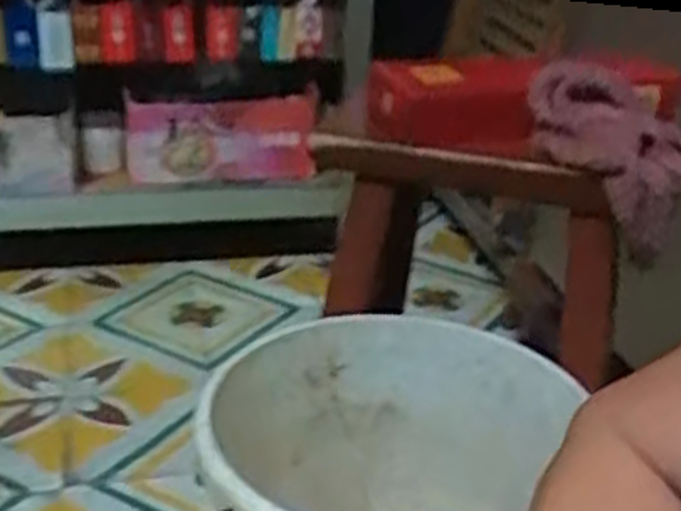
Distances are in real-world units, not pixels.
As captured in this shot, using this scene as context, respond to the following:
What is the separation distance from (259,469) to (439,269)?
38.35 inches

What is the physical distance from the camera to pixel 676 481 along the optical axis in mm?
341

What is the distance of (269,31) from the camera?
1.414 metres

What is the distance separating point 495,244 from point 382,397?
2.253 feet

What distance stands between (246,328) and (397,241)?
0.654 metres

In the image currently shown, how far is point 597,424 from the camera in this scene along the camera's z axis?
38.1cm

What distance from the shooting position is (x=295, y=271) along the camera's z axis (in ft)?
6.138

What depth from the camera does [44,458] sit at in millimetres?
1225

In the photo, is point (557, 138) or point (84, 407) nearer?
point (557, 138)

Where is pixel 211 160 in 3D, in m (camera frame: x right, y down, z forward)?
(-0.237, -0.174, 1.774)

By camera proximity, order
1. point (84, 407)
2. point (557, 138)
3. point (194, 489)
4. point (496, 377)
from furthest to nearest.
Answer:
point (84, 407) > point (194, 489) > point (496, 377) > point (557, 138)

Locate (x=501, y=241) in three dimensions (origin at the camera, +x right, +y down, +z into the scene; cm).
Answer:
(26.0, -2.3, 156.8)

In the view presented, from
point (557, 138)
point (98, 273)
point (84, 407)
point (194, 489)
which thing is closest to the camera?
point (557, 138)

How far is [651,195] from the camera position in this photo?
0.799 metres

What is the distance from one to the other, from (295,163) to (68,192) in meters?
0.480

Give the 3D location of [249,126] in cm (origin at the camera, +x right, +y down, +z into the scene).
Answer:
(-17.3, -24.5, 184.3)

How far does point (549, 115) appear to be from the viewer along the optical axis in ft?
2.622

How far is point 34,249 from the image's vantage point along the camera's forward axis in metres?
1.838

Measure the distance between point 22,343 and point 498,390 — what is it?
861mm

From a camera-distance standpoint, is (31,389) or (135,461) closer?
(135,461)

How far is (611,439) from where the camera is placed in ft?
1.202

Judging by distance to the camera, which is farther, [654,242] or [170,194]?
[170,194]

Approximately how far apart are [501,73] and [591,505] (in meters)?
0.767
